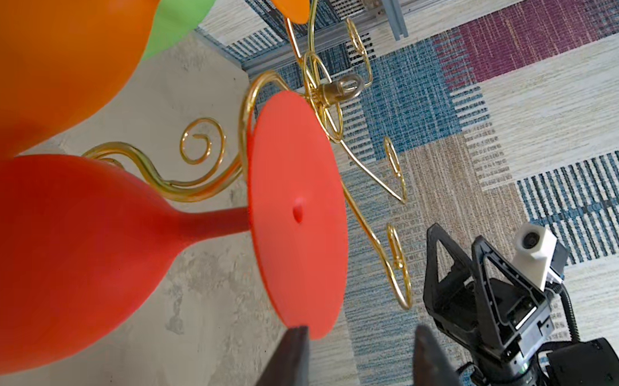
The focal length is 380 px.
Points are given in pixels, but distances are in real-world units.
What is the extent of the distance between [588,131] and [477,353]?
1.759ft

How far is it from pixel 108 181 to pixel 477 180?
713 millimetres

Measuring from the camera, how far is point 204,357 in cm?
58.5

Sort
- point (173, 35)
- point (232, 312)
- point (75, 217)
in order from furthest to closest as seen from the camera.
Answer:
point (232, 312), point (173, 35), point (75, 217)

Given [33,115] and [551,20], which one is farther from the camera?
[551,20]

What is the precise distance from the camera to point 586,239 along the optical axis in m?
0.660

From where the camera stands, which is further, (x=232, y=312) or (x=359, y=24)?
(x=359, y=24)

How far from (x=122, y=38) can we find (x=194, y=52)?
600 mm

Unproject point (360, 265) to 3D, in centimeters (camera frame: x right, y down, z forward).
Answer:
(11.0, 13.6, 83.0)

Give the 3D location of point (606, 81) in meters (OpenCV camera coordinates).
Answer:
(0.569, -0.197, 0.649)

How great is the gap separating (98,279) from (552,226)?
749 mm

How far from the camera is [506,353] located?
335mm

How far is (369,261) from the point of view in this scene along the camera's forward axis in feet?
2.701

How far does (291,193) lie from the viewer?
0.130 m

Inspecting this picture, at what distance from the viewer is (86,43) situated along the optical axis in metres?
0.161

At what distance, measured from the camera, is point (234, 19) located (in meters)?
0.773

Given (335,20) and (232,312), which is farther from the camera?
(335,20)

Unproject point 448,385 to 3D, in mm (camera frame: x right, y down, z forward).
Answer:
(27, 34, 77)

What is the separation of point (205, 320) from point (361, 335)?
1.137 ft

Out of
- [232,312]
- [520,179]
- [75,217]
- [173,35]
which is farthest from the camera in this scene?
[520,179]

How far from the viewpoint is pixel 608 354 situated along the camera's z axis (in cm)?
36.0

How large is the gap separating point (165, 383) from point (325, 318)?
1.470 feet

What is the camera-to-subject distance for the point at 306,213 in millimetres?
140
